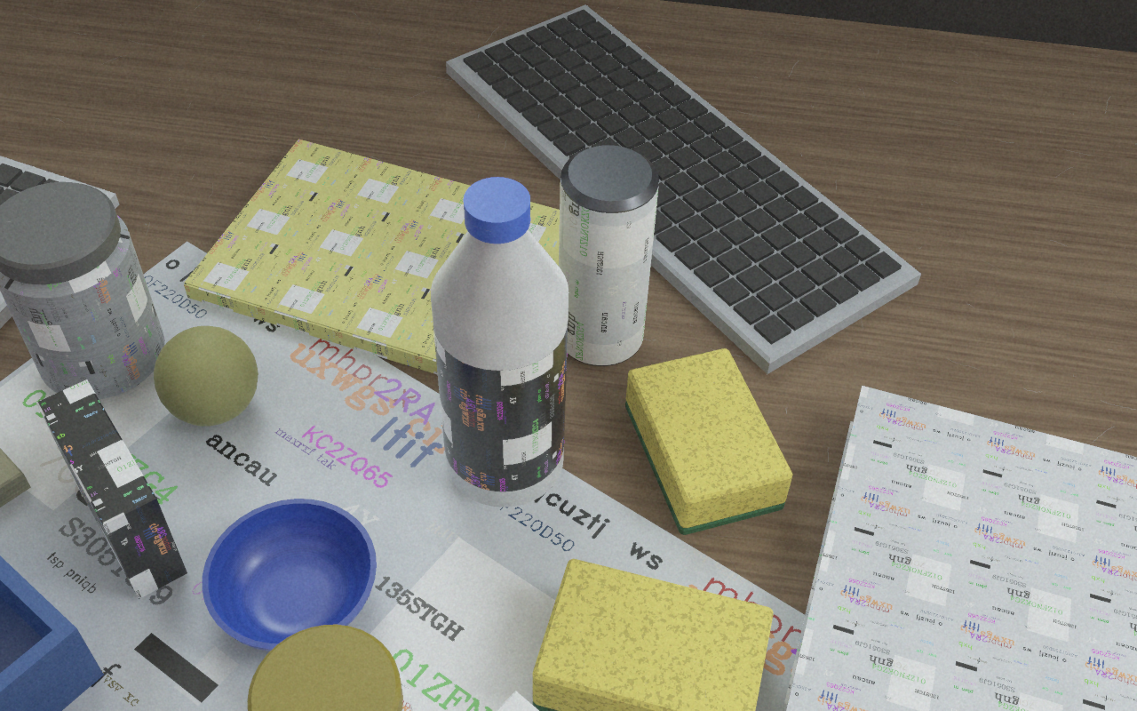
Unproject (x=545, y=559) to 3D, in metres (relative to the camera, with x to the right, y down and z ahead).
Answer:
(-0.012, 0.109, 0.664)

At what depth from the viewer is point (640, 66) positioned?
92.0 centimetres

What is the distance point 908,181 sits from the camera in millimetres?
869

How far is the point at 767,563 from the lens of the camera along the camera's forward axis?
0.67 metres

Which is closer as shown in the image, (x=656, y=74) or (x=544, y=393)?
(x=544, y=393)

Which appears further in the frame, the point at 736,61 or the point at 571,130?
the point at 736,61

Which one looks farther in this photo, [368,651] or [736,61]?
[736,61]

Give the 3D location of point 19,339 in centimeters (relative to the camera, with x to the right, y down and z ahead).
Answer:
(-33.4, -0.9, 75.8)

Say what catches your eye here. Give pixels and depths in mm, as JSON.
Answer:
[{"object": "bottle", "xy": [501, 351], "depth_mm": 585}, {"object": "sponge", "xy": [648, 646], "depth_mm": 592}]

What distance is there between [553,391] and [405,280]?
0.19 metres

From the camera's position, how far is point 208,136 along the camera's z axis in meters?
0.88

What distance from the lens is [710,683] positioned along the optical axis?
1.903 feet

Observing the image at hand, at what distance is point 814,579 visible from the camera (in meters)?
0.66

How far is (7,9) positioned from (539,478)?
2.039 feet

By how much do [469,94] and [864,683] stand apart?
52.7cm

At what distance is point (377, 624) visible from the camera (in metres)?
0.64

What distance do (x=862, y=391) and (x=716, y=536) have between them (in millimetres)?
117

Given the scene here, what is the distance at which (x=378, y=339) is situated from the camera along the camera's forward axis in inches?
29.33
